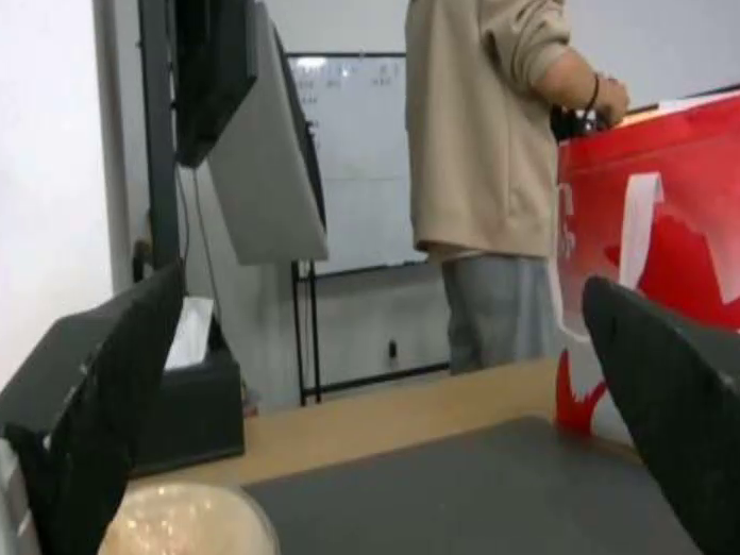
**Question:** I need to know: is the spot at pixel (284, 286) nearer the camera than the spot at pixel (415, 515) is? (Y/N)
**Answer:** N.

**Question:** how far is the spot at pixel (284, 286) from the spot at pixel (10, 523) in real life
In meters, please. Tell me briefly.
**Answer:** approx 3.16 metres

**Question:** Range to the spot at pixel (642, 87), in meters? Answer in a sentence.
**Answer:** The camera is 3.96 metres from the spot at pixel (642, 87).

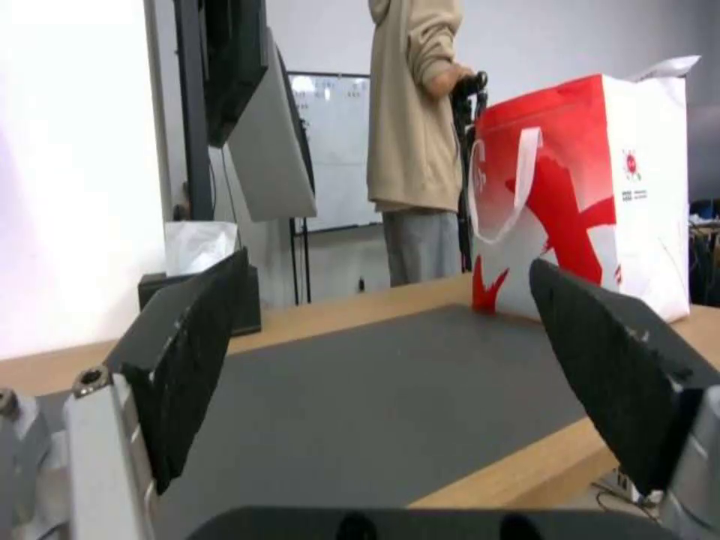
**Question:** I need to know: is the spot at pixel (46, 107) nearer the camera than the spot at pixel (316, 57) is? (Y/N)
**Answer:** Y.

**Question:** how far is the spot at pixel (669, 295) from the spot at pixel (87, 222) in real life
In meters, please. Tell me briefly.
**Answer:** approx 1.03 metres

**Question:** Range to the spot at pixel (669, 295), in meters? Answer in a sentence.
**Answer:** The camera is 0.55 metres from the spot at pixel (669, 295).

